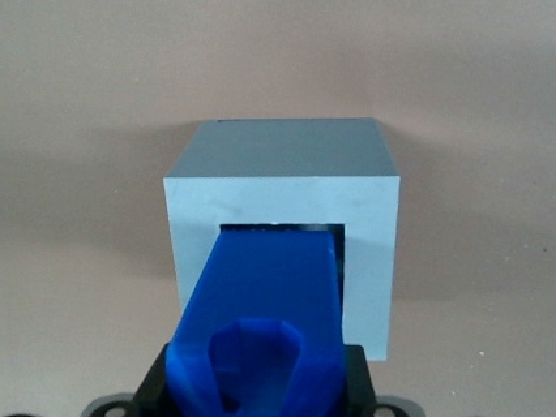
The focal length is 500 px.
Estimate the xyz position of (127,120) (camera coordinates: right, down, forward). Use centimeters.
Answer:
(-7.8, -4.6, 26.4)

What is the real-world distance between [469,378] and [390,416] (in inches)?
9.88

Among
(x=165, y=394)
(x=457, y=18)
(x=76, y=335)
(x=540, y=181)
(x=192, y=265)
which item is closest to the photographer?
(x=165, y=394)

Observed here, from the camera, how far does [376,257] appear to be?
7.92 inches

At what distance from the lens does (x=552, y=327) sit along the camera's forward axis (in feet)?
1.003

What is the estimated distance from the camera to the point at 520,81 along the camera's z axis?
243 millimetres

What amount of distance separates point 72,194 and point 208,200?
127mm

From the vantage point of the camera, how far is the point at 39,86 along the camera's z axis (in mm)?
259

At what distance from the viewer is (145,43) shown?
24.6 centimetres

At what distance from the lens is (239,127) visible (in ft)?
0.818

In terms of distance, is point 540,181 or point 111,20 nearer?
point 111,20

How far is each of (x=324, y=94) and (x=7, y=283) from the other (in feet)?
0.730

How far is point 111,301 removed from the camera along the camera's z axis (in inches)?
12.40

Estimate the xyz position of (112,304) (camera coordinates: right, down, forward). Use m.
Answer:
(-0.101, 0.059, 0.316)

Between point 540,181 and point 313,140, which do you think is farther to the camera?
point 540,181

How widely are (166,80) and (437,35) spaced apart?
0.446 ft

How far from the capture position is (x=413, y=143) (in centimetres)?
26.0

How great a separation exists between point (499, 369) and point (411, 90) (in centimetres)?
19.5

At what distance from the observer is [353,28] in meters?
0.237

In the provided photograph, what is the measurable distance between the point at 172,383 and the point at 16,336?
0.251 meters

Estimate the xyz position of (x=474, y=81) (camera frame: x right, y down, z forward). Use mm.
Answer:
(98, -64, 244)

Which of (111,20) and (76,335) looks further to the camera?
(76,335)

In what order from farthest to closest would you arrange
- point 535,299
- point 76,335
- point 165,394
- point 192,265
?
1. point 76,335
2. point 535,299
3. point 192,265
4. point 165,394
